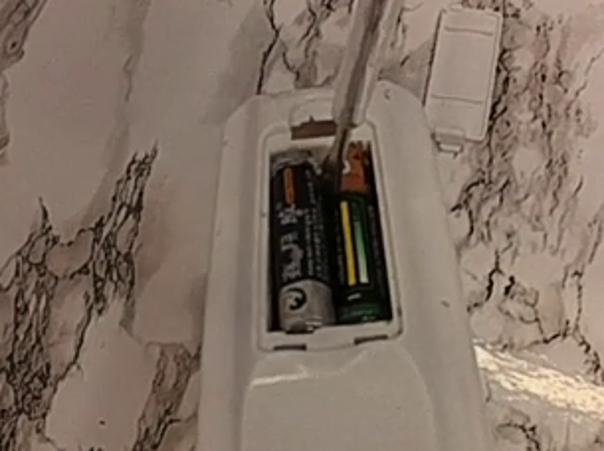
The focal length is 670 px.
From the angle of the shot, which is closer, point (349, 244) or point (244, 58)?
point (349, 244)

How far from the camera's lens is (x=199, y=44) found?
0.907ft

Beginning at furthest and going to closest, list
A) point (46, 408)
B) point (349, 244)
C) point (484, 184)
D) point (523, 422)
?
point (46, 408) → point (484, 184) → point (523, 422) → point (349, 244)

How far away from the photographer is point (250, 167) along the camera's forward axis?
0.467 ft

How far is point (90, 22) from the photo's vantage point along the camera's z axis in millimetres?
296

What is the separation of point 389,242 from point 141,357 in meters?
0.153

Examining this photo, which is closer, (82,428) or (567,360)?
(567,360)

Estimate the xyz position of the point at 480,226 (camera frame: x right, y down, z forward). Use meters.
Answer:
(0.062, 0.000, 0.227)

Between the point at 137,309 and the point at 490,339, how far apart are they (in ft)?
0.431

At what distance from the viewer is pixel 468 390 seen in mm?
102

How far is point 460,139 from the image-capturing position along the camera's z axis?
9.16 inches

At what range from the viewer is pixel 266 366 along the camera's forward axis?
0.107 metres

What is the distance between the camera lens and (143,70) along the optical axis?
280 mm

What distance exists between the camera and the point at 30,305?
0.265m

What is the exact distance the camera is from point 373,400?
101 millimetres

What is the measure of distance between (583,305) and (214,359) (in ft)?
0.485

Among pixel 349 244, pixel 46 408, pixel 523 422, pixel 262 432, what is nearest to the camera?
pixel 262 432

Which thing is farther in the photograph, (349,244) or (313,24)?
(313,24)

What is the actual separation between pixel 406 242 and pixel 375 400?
3.3 centimetres

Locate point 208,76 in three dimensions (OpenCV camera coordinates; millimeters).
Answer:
(-39, -62, 271)

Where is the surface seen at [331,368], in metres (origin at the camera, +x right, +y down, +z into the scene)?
(0.005, 0.023, 0.105)

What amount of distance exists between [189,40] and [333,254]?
0.605 ft

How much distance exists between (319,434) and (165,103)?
0.663 feet
